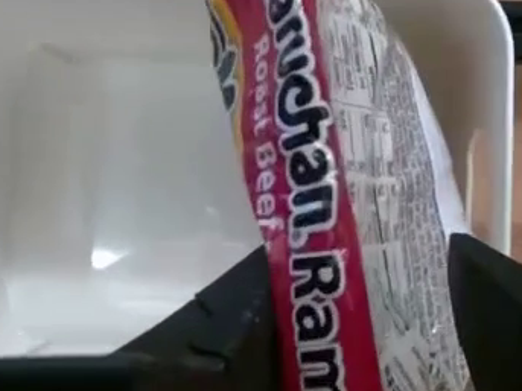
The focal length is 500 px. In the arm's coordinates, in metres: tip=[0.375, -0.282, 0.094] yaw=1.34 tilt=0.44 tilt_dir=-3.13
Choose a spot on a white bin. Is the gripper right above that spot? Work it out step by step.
White bin: at (14, 95)
Going straight down, the gripper lands at: (376, 254)
Gap right in the image ≈ -0.150 m
Gap up in the image ≈ 0.056 m
Image right, in the arm's axes = (cos(yaw), sin(yaw)) = (cos(1.34), sin(1.34)) = (0.229, 0.973)
Image up, in the arm's axes = (-sin(yaw), cos(yaw)) = (-0.973, 0.229)
Move = gap right × image right + gap up × image up = -0.150 × (0.229, 0.973) + 0.056 × (-0.973, 0.229) = (-0.089, -0.133) m
Target = tip + move = (0.375, -0.282) + (-0.089, -0.133) = (0.286, -0.415) m
Distance to move = √((-0.089)² + (-0.133)²) = 0.160 m
Lined up (within 0.02 m)? 0.160 ≥ 0.02, so no
